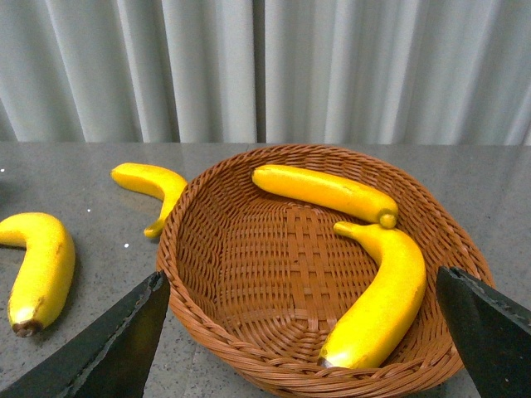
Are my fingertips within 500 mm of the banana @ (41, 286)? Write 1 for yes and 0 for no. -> 1
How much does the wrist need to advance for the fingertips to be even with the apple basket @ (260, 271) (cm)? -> 16.7 cm
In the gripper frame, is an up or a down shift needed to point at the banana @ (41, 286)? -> down
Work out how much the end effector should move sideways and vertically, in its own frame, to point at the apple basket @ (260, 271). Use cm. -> 1.3 cm left, 14.7 cm down
